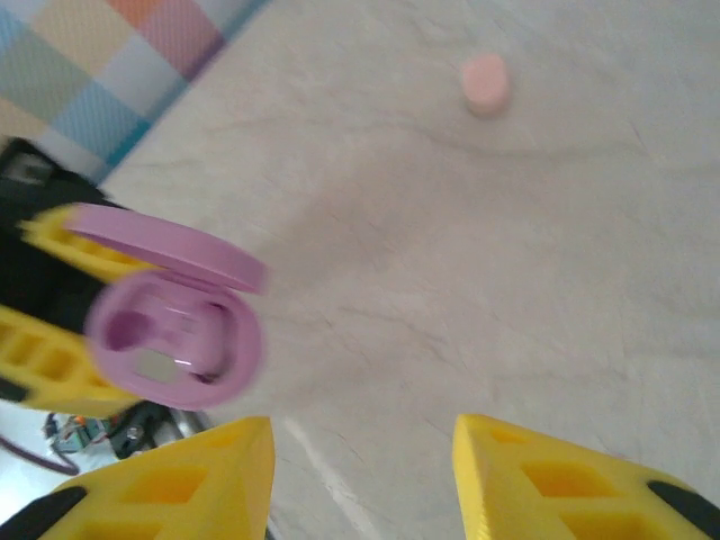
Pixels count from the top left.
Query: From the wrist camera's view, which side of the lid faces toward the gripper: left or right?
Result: right
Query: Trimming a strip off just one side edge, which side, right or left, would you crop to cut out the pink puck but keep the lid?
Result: right
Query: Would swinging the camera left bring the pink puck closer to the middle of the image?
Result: no
